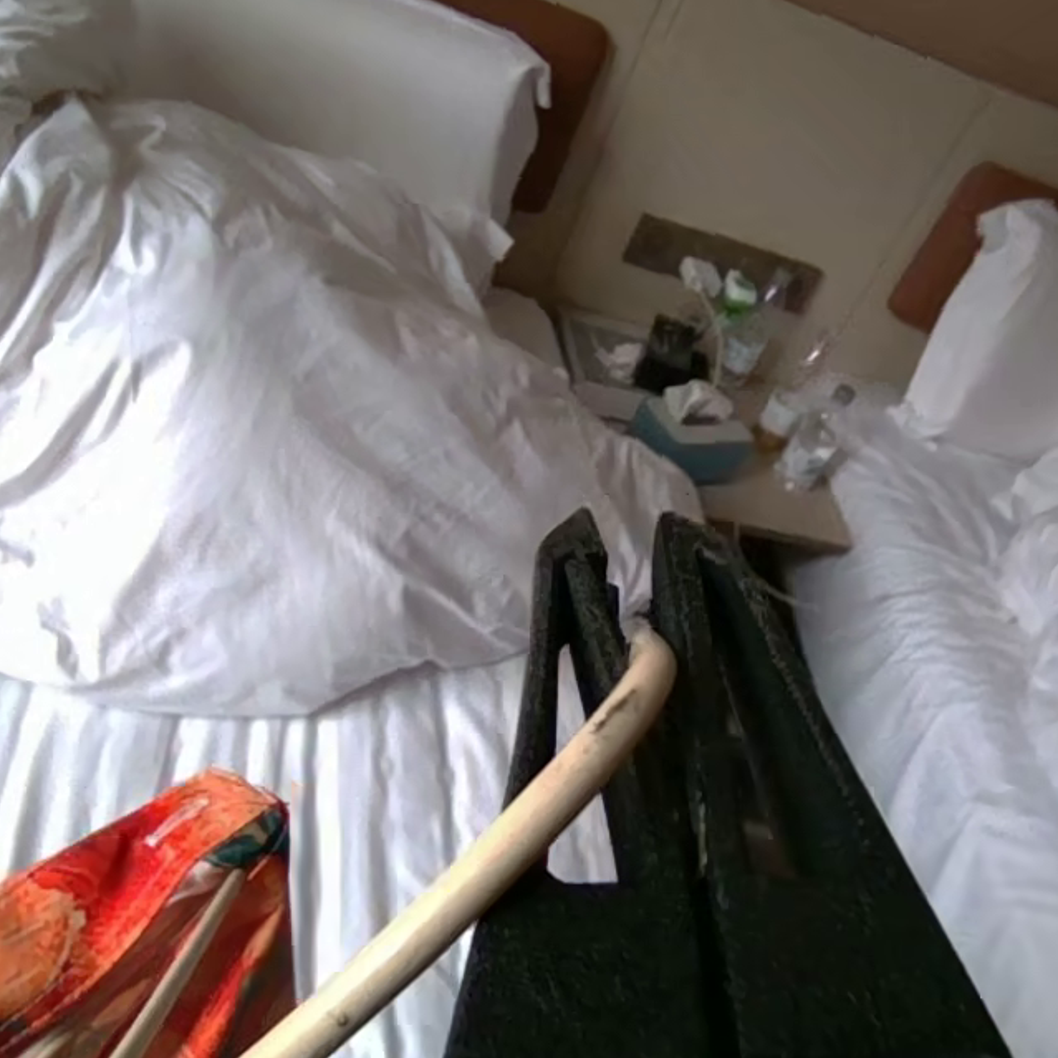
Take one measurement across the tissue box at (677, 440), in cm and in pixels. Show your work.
Real size ≈ 18.8 cm
Endpoints: (631, 426), (745, 461)
Size in the image = sqrt((745 - 631)^2 + (461 - 426)^2) = 119 px
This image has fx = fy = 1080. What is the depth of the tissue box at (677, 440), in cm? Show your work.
Depth = focal length * real size / size in the image = 1080 * 18.8 / 119 = 170.6 cm
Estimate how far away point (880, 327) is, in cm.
193.2
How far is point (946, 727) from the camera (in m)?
1.401
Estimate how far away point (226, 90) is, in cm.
130.8
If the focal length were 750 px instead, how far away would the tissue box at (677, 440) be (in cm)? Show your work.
Depth = focal length * real size / size in the image = 750 * 18.8 / 119 = 118.5 cm
